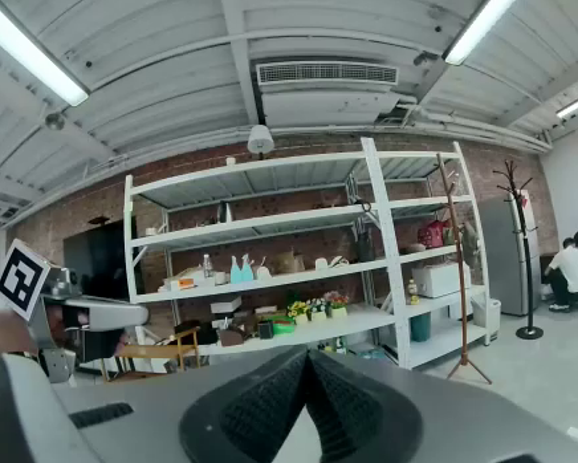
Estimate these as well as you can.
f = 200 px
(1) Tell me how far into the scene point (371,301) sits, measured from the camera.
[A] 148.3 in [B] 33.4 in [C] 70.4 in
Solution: C
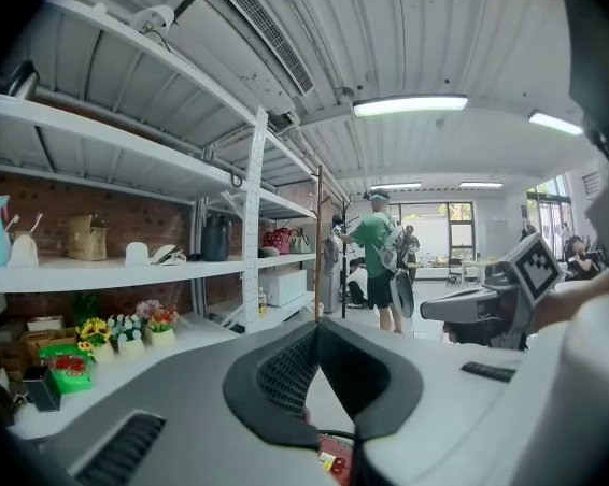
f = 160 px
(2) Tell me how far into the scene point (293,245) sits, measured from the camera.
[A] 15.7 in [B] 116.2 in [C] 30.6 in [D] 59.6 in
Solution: D
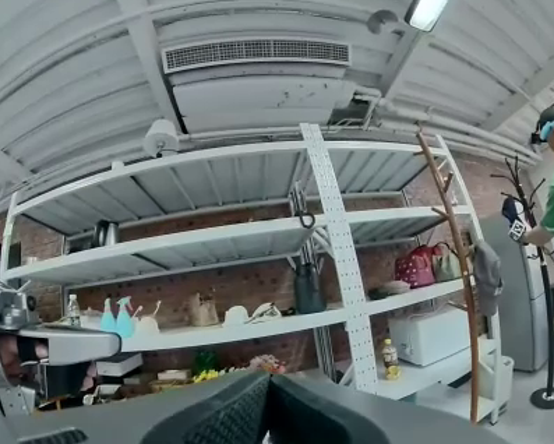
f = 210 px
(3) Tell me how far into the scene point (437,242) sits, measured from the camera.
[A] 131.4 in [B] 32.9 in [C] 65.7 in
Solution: C
